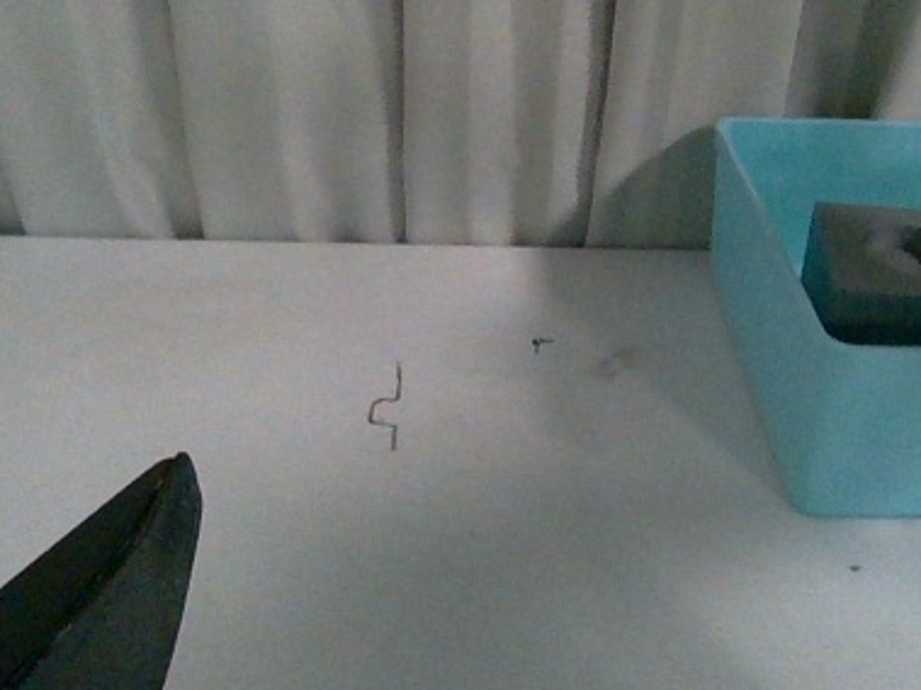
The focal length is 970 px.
Question: Does the gray cube near <893, 275> lie closer than 700 millimeters to the tips of the claw? Return a boolean.
Answer: true

Question: Say whether the box near <883, 431> is left of the gripper. Return a boolean.
Answer: false

Question: Give the along-axis distance from the fingertip plane to the box near <883, 431>. Report lengths in mm. Just the number.
Answer: 245

